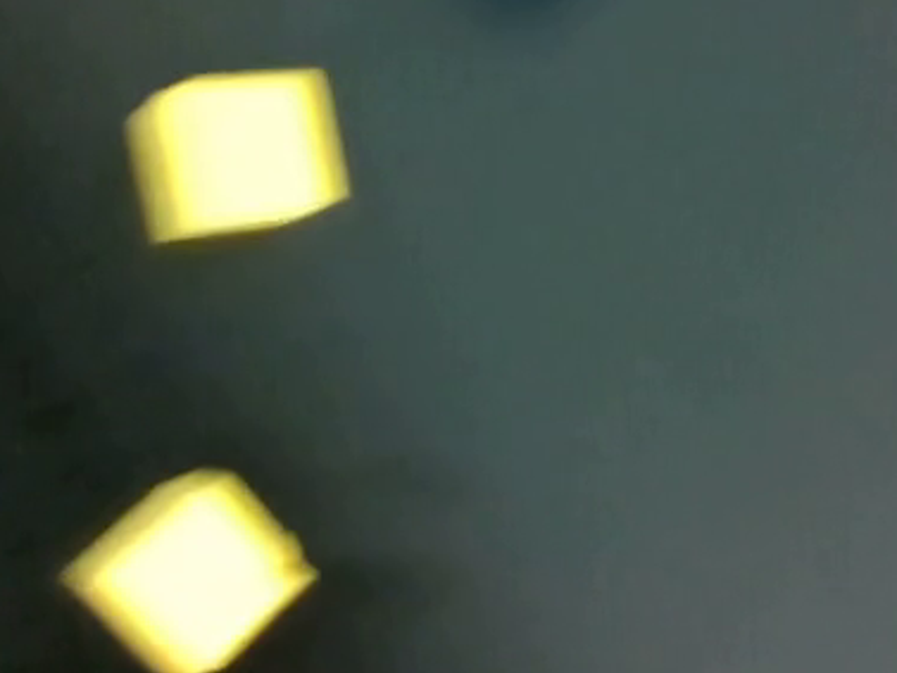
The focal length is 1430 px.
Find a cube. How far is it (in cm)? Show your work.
Position in the image: (191, 574)
Edges: (122, 640), (263, 504)
Apparent span = sqrt((263 - 122)^2 + (640 - 504)^2) = 196 px
Actual span: about 5.0 cm
Distance from the camera = focal length * actual span / apparent span = 1430 * 5.0 / 196 = 36.5 cm
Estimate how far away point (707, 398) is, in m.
0.471
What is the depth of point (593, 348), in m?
0.454
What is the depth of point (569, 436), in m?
0.446
